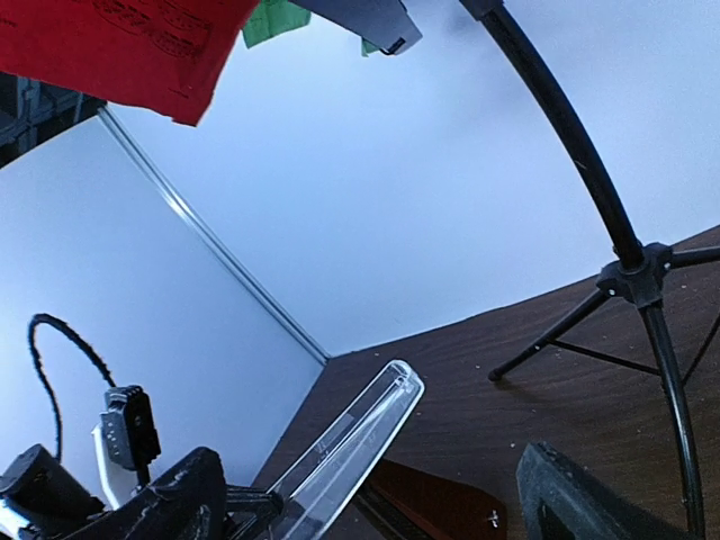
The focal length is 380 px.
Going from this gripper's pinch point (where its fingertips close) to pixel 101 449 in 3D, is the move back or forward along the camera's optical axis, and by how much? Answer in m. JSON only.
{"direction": "forward", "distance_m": 0.098}

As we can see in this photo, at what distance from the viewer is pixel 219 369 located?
84.4cm

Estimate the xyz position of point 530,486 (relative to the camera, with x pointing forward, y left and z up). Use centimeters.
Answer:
(8.2, -4.3, -5.7)

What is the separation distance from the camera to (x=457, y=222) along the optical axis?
0.620 metres

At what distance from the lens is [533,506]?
0.258 feet

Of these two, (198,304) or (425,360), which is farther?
(198,304)

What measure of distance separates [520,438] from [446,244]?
0.350m

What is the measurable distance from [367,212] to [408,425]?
0.379m

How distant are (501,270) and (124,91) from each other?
23.80 inches

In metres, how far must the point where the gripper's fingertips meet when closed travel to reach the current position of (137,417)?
0.198

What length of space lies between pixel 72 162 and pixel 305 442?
0.860 meters

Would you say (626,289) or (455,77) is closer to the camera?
(626,289)

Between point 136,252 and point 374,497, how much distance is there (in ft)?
2.582

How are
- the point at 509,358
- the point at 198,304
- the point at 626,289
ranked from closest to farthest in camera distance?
the point at 626,289, the point at 509,358, the point at 198,304

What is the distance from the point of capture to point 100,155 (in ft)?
2.563

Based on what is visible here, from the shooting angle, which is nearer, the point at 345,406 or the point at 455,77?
the point at 455,77

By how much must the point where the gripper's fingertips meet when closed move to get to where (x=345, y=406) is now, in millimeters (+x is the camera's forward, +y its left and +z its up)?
(664, 42, -234)

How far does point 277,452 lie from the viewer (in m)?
0.773

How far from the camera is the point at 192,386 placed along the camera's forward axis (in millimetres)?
783

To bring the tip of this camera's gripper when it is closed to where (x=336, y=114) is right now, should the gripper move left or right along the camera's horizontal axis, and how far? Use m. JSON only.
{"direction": "left", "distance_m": 0.049}

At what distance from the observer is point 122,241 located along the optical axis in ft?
2.531

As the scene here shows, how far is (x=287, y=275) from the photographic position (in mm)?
903

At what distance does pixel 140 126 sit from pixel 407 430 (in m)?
0.937

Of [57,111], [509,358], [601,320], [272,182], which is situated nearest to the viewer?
[601,320]

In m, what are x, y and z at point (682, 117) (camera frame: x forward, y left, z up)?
(0.357, -0.419, 0.198)

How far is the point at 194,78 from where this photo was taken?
0.671 feet

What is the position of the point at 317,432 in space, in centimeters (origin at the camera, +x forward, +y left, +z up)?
(74.5, 9.9, -34.5)
